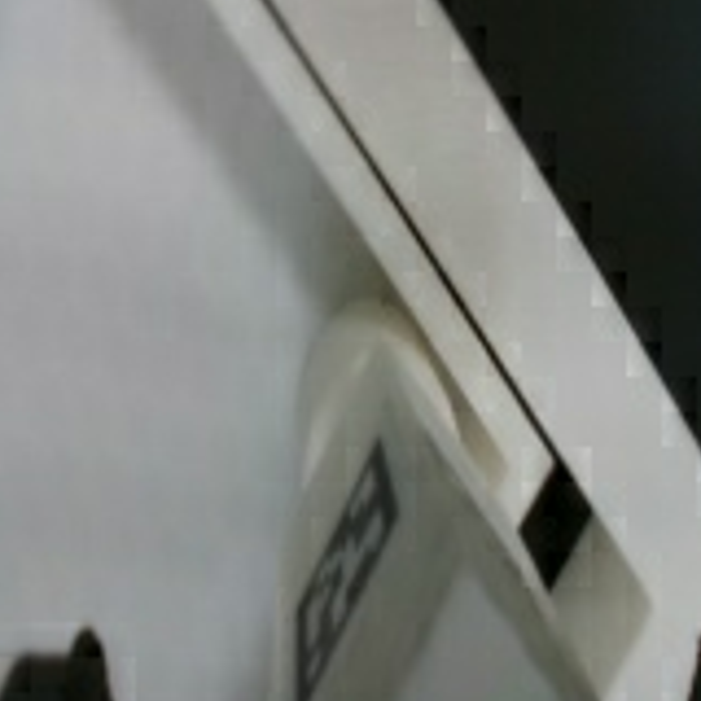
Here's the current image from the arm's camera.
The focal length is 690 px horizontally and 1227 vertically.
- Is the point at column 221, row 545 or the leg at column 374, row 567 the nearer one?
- the leg at column 374, row 567
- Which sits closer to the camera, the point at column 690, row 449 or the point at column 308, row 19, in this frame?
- the point at column 308, row 19
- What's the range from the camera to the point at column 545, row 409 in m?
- ~0.143 m
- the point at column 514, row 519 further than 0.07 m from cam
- yes
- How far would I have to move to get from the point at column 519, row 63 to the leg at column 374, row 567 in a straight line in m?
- ~0.099 m
